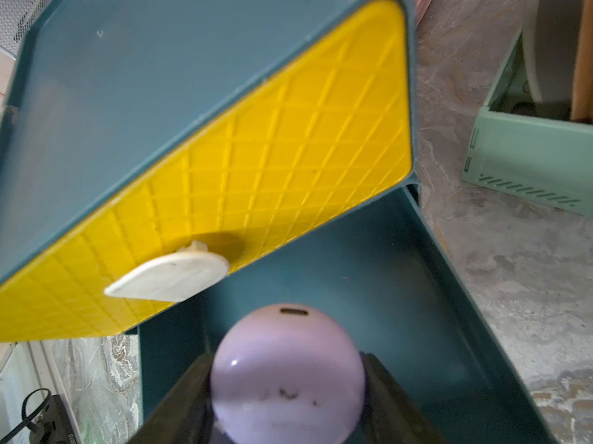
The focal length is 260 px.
The lilac earphone case near [284, 376] or the spot at [94, 320], farther from camera?
The spot at [94, 320]
Distance of the spot at [32, 108] from the lens? Report lengths in centimeters. No need to be exact.
14 cm
Distance of the spot at [147, 93] from the lens? Report lengths in centimeters. No need to be exact.
8 cm
In this picture, how far from the camera is the spot at [70, 265]? Report lengths in centimeters. No need to be exact.
8 cm
What is the Euclidean distance between the spot at [111, 83] and the lilac earphone case near [284, 376]? Report lengths in centimeters. No need to be exact.
12 cm
